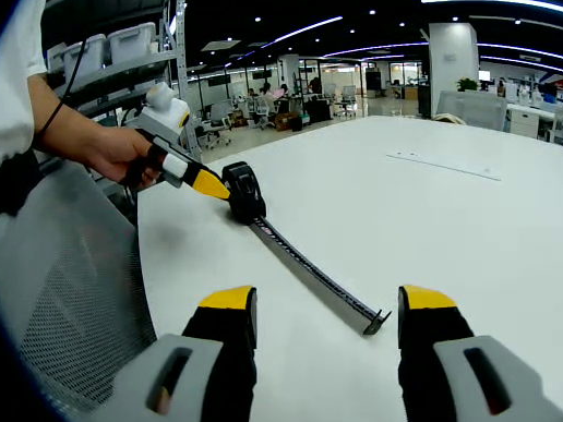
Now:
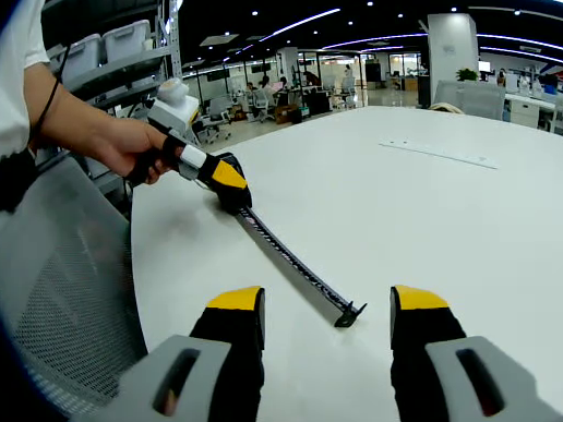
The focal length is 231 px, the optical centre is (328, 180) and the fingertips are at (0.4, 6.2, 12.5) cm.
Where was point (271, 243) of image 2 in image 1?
[290, 254]
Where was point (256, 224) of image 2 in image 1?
[273, 234]
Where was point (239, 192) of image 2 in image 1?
[243, 202]
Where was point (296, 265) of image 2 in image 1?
[317, 275]
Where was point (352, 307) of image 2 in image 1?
[379, 316]
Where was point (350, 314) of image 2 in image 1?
[377, 322]
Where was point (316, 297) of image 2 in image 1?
[339, 305]
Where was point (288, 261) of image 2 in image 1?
[309, 271]
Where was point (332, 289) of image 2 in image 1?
[356, 298]
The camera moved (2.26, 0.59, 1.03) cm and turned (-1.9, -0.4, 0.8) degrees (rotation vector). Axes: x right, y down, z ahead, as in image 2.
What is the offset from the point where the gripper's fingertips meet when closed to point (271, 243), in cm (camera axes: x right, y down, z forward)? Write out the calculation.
In image 1: (290, 254)
Lens distortion: small
Without the rotation = (290, 254) rotated by (1.9, 0.4, -0.8) degrees = (293, 246)
Disparity in x = 293 − 271 = 22 px
Pixels from centre = 293 − 328 = -35 px
Depth = (focal length × move right − pixels from centre × move ahead) / disparity = (231 × 2.26 − (-35) × 1.03) / 22 = (522.06 − (-36.05)) / 22 = 558.11 / 22 = 25.4 cm
Right of the camera ≈ -6.6 cm
Down from the camera ≈ 7.3 cm
From the fingertips = (right, down, depth) − fingertips = (-6.6, 7.3, 25.4) − (0.4, 6.2, 12.5) = (-7.0, 1.1, 12.9) cm
Between the fingers? no
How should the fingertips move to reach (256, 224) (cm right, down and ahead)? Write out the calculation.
In image 1: (273, 234)
Lens distortion: small
Without the rotation = (273, 234) rotated by (1.9, 0.4, -0.8) degrees = (276, 227)
Disparity in x = 276 − 256 = 20 px
Pixels from centre = 276 − 328 = -52 px
Depth = (focal length × move right − pixels from centre × move ahead) / disparity = (231 × 2.26 − (-52) × 1.03) / 20 = (522.06 − (-53.56)) / 20 = 575.62 / 20 = 28.8 cm
Right of the camera ≈ -9.3 cm
Down from the camera ≈ 5.7 cm
From the fingertips = (right, down, depth) − fingertips = (-9.3, 5.7, 28.8) − (0.4, 6.2, 12.5) = (-9.7, -0.5, 16.3) cm
Between the fingers? no
